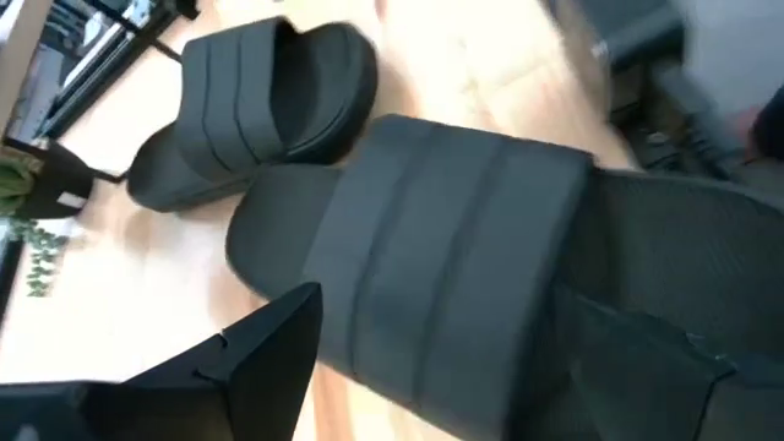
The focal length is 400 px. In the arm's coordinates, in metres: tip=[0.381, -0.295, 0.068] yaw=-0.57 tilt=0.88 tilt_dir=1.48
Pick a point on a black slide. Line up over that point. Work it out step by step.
Black slide: pixel (278, 83)
Spot straight below the gripper: (467, 311)
Error right in the picture ≈ -0.123 m
Error up in the picture ≈ 0.162 m
Picture right, in the arm's axes = (cos(yaw), sin(yaw)) = (cos(-0.57), sin(-0.57)) = (0.842, -0.540)
Picture up, in the arm's axes = (-sin(yaw), cos(yaw)) = (0.540, 0.842)
Move = error right · picture right + error up · picture up = -0.123 · (0.842, -0.540) + 0.162 · (0.540, 0.842) = (-0.016, 0.203) m
New position = tip + move = (0.381, -0.295) + (-0.016, 0.203) = (0.365, -0.092) m
Length of the move = √((-0.016)² + 0.203²) = 0.204 m
Lined up before the move (within 0.02 m)? 0.204 ≥ 0.02, so no
